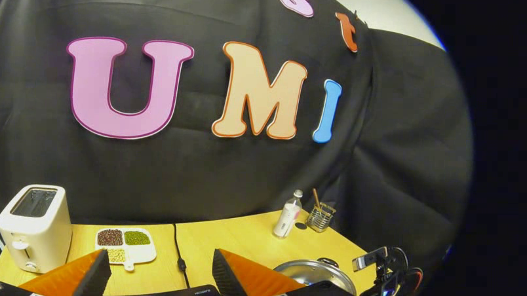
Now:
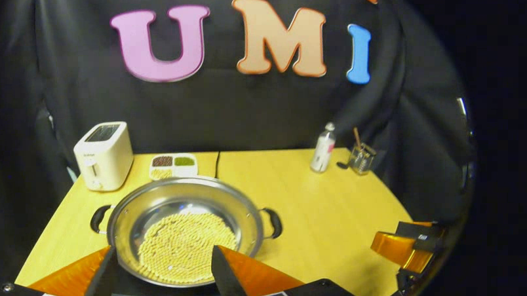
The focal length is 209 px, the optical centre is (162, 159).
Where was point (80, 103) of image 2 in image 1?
[8, 151]
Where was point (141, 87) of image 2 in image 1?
[86, 139]
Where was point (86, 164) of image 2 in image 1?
[16, 246]
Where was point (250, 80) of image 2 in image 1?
[219, 143]
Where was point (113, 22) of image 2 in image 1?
[72, 47]
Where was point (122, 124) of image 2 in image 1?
[60, 190]
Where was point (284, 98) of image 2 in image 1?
[251, 164]
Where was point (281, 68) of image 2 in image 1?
[255, 131]
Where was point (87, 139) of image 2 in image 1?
[15, 207]
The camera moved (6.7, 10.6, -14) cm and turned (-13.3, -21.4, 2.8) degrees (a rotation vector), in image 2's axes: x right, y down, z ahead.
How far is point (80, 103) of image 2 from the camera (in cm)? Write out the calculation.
Same point in image 1: (8, 151)
Lens distortion: too large to triangulate
Estimated depth ≈ 72.5 cm
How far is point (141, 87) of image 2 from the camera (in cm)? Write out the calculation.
Same point in image 1: (86, 139)
Lens distortion: too large to triangulate
Estimated depth ≈ 66.1 cm
